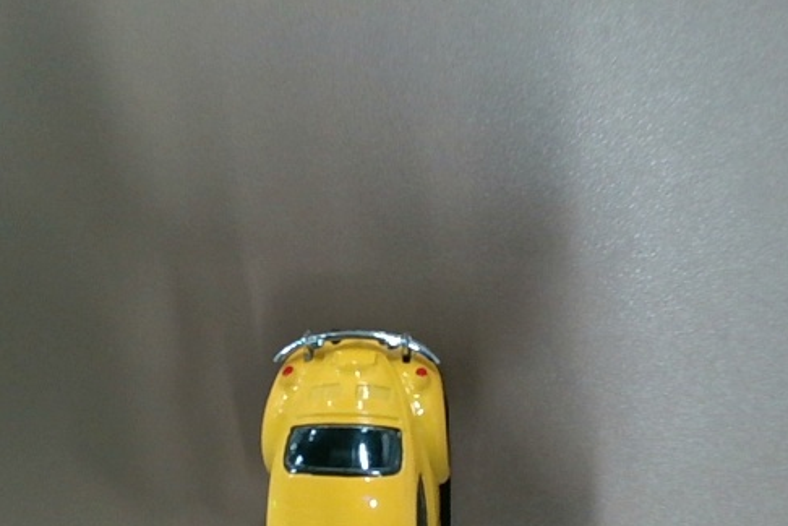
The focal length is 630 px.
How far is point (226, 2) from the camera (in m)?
0.153
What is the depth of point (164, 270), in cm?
16.8
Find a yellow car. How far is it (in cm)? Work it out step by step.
Pixel: (352, 426)
Opposite edges: (266, 524), (440, 524)
Size in the image = 440 - 266 = 174 px
Actual size ≈ 3.8 cm
Distance = focal length × actual size / size in the image = 630 × 3.8 / 174 = 13.8 cm
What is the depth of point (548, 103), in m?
0.146
